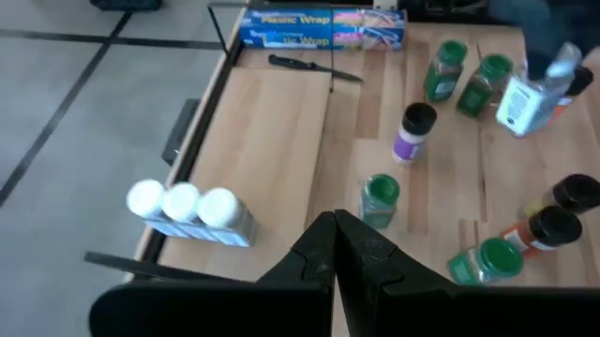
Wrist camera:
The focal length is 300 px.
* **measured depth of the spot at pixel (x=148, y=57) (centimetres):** 193.6
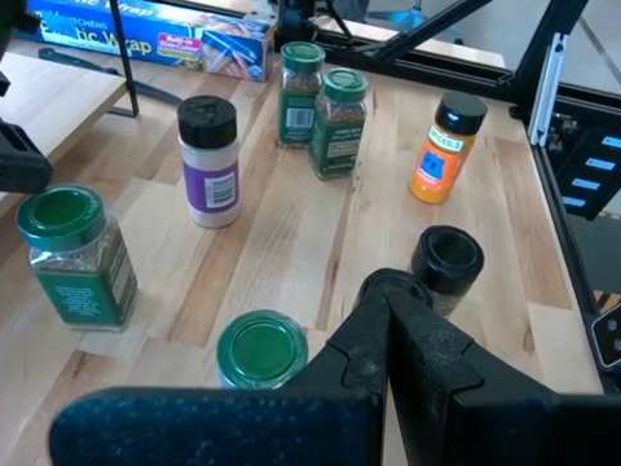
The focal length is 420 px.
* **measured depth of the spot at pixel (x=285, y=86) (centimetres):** 43.9
